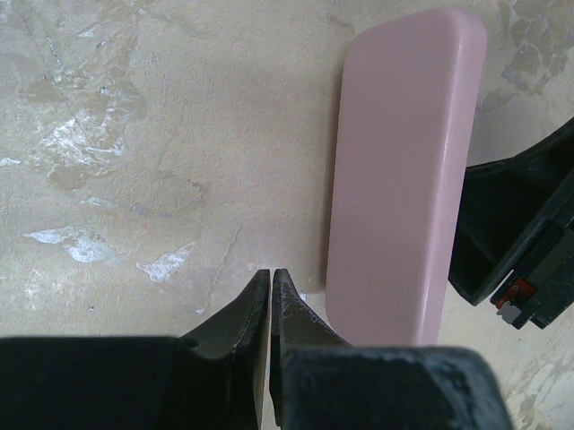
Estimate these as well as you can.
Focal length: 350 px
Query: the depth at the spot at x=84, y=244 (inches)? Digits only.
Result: 6.6
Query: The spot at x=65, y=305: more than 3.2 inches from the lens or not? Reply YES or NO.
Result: YES
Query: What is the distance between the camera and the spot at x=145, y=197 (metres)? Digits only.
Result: 0.173
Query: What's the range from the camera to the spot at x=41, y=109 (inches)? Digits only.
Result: 5.8
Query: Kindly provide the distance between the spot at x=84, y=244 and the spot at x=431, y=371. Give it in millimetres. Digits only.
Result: 177
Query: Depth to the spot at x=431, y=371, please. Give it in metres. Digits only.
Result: 0.031
